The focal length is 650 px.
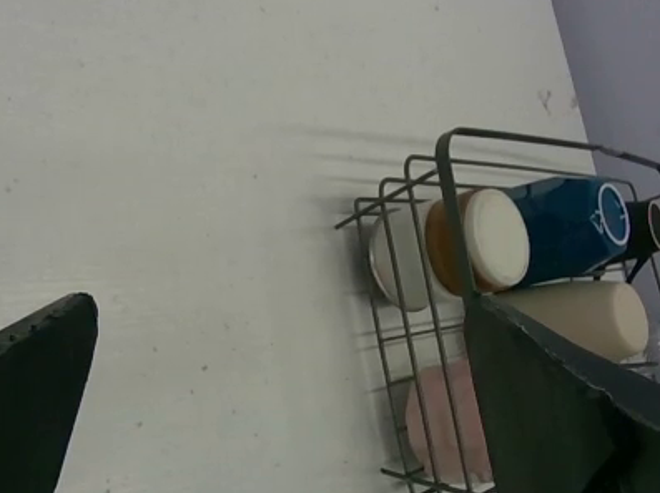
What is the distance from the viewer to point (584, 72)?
2.943ft

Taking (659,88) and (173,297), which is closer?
(173,297)

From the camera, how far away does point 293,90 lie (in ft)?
1.579

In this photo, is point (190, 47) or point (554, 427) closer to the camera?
point (554, 427)

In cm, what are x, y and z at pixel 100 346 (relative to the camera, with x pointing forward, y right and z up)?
(33.7, -12.1, -5.2)

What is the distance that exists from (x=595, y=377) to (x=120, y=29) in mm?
372

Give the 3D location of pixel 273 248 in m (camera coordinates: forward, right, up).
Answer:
(0.433, -0.038, -0.001)

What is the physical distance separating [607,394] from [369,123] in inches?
18.28

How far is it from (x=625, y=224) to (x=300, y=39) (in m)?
0.286

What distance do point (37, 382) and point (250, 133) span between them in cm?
34.3

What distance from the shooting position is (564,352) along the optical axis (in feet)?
0.343

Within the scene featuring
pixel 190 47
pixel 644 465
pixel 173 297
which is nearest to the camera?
pixel 644 465

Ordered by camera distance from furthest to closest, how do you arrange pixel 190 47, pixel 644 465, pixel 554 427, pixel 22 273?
pixel 190 47 → pixel 22 273 → pixel 554 427 → pixel 644 465

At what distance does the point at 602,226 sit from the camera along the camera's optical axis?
18.45 inches

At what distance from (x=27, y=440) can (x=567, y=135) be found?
788 mm

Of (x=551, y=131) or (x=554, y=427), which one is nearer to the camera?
(x=554, y=427)

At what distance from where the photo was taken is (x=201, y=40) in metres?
0.431

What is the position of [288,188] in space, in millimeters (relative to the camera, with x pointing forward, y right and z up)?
(456, -30, 41)

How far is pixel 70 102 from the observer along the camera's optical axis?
0.356 metres

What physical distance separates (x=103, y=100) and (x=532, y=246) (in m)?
0.323

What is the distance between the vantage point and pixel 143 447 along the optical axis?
34.1 cm

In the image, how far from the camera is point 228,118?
17.01 inches

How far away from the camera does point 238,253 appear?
1.352 ft
